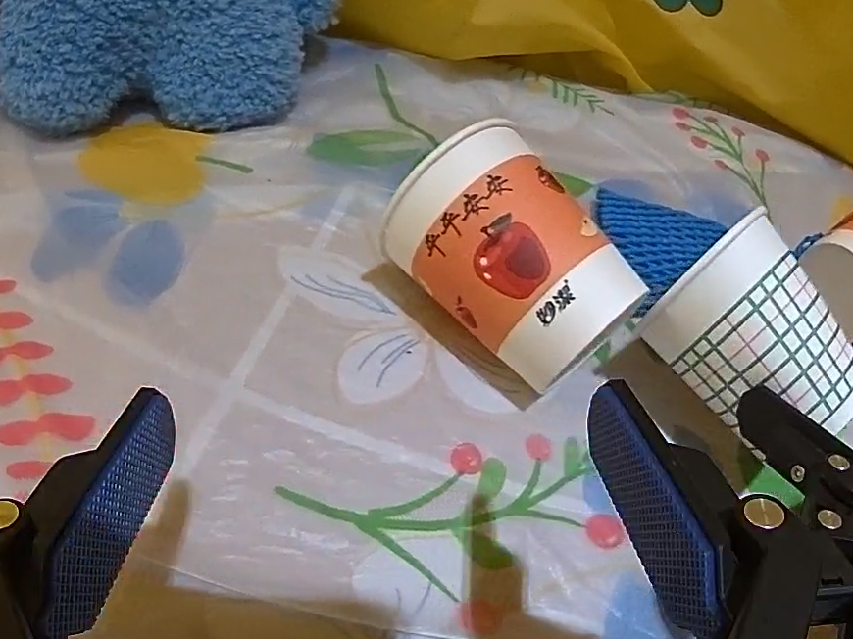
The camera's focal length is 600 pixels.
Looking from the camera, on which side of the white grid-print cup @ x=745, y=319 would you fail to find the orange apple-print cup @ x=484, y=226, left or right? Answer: Right.
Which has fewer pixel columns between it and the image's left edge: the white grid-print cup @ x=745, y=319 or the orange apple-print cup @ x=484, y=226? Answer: The orange apple-print cup.
